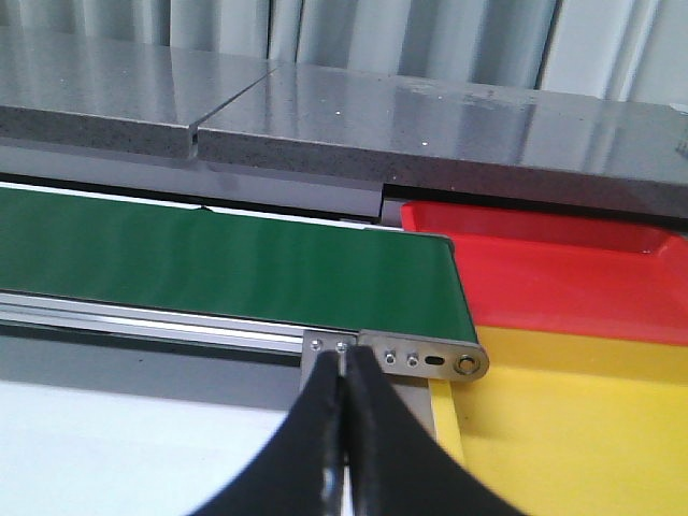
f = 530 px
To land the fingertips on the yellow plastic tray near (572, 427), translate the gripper 15.2 centimeters to the right, 17.0 centimeters down and 19.8 centimeters forward.
